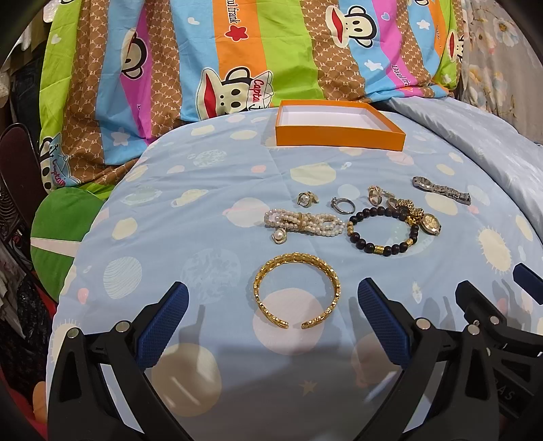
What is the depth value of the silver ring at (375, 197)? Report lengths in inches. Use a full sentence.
The depth of the silver ring at (375, 197) is 7.9 inches.
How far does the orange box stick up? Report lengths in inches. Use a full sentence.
The orange box stands 1.2 inches high.
